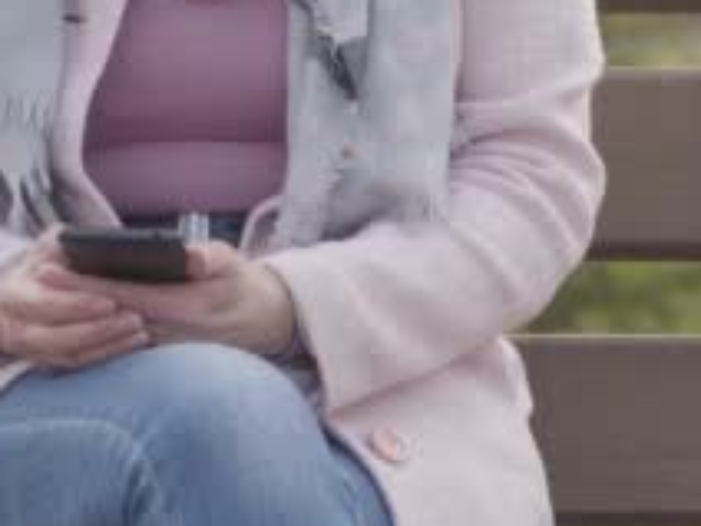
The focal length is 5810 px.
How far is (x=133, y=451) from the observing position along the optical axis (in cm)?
455

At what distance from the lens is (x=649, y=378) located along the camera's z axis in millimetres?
6299

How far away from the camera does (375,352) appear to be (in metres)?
4.97

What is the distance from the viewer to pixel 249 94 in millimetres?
5264

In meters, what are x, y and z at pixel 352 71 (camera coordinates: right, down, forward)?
(0.00, -0.17, 5.14)

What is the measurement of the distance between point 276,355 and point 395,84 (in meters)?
0.27

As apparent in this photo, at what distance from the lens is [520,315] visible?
17.2 ft

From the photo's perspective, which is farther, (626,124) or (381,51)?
(626,124)

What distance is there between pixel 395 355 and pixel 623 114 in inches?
53.8

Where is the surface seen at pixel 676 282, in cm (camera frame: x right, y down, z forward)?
(67, 4, 1187)

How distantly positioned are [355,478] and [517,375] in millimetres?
542

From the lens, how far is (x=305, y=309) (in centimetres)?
494

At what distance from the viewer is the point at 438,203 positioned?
514cm

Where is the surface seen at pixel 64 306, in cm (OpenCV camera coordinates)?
(-23, 4, 476)

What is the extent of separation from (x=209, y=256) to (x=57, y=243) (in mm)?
133

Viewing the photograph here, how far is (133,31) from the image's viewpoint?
17.3 ft

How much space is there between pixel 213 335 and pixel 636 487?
4.86ft

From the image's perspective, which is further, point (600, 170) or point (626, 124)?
point (626, 124)

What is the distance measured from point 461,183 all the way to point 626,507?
1136 millimetres

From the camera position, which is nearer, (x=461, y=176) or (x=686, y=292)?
(x=461, y=176)

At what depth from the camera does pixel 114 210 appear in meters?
5.28

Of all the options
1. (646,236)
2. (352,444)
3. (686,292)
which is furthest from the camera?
(686,292)

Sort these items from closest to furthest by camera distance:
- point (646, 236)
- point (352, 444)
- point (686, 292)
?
1. point (352, 444)
2. point (646, 236)
3. point (686, 292)
